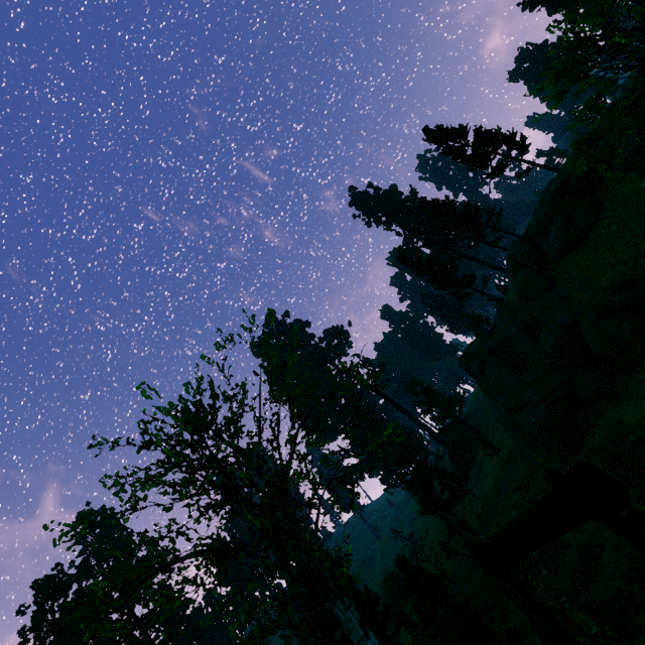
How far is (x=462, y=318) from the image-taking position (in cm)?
5600

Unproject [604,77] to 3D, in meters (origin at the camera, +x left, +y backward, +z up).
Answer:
(-9.51, -10.88, 8.28)

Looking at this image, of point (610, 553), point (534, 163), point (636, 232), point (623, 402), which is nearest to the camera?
point (610, 553)

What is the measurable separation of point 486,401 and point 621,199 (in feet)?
159

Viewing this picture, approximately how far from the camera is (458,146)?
36.8 meters

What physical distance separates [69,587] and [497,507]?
68.2 m

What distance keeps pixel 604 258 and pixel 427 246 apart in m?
39.0

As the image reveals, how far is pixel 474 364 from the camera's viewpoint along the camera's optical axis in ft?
134

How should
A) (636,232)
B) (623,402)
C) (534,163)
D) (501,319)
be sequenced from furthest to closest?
(501,319)
(534,163)
(636,232)
(623,402)

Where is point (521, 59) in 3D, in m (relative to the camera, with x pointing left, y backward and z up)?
(-45.94, -74.44, 60.60)

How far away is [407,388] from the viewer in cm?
6284

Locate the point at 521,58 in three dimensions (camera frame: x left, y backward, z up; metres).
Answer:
(-45.83, -74.25, 60.68)

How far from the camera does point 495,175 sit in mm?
36469

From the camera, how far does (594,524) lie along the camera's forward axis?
44.9ft

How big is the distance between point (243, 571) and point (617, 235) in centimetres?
3180

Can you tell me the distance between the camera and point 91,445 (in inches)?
445

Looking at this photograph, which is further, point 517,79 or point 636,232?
point 517,79

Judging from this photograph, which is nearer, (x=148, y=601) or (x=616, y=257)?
(x=616, y=257)

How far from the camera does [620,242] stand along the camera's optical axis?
23.9 meters

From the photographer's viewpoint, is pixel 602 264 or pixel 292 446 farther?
pixel 602 264

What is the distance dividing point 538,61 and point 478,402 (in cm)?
7731

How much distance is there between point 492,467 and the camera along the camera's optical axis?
43.1 meters

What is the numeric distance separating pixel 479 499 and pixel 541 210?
38130mm
